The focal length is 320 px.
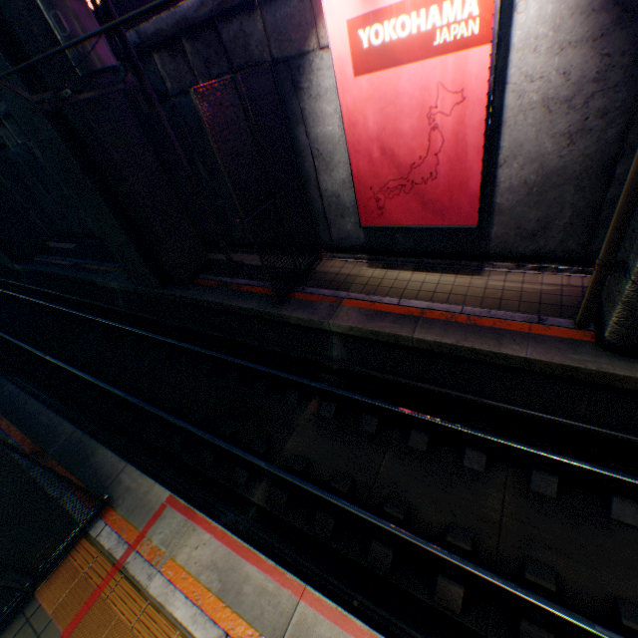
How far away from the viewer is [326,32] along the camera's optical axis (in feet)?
20.2

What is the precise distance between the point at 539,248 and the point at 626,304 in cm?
254

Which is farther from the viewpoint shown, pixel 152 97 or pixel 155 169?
pixel 155 169

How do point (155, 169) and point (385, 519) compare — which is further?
point (155, 169)

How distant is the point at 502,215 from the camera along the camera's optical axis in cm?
686

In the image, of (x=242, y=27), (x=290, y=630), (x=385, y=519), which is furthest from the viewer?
(x=242, y=27)

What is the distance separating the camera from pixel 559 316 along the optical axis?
609cm

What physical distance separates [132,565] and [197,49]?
10.4 metres

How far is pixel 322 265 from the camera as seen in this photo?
962 cm

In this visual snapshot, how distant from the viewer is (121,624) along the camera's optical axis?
162 inches

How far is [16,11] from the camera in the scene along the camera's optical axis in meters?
6.54

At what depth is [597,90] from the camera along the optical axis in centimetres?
502

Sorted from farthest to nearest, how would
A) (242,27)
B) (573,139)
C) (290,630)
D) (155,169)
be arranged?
1. (155,169)
2. (242,27)
3. (573,139)
4. (290,630)

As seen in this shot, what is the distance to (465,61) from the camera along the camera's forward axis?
502cm

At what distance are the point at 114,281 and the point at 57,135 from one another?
5.81 metres

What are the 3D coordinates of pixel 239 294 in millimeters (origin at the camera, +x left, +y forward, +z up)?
(2370, 9539, 730)

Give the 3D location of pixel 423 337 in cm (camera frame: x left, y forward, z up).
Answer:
(-213, 654, -38)

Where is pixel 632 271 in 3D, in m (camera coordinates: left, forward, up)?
(-4.50, 4.58, 0.68)

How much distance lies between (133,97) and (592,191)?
11910mm

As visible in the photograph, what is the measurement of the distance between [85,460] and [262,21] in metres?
9.53

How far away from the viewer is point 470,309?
679cm

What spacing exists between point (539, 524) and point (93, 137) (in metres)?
12.3
